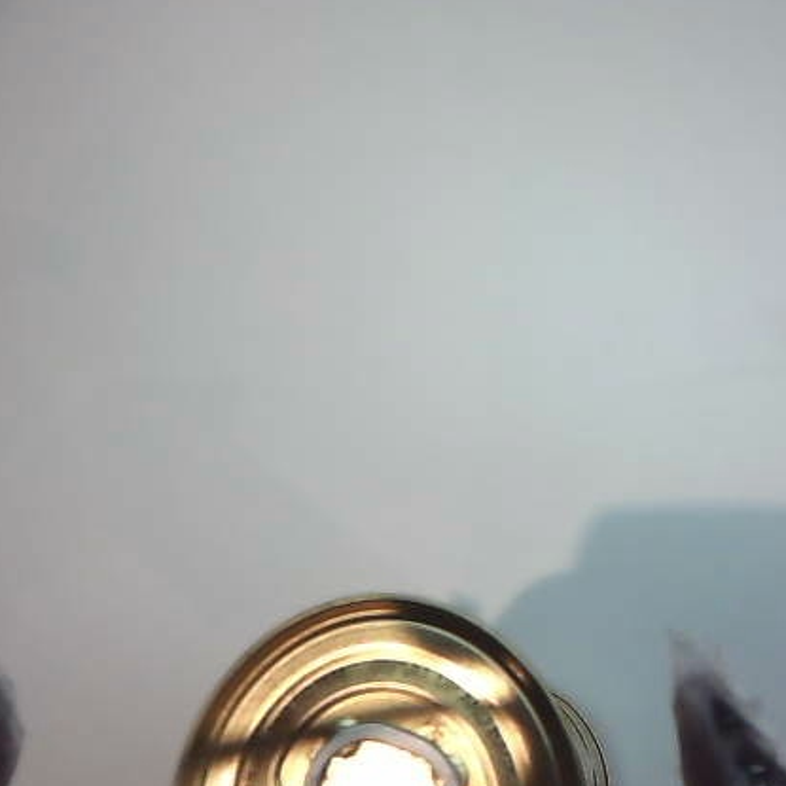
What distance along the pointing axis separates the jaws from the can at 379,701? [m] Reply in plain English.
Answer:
About 0.015 meters.
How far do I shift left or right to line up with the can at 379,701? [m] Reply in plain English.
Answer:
0.003 meters right.
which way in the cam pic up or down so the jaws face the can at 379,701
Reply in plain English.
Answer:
The gripper should go down.
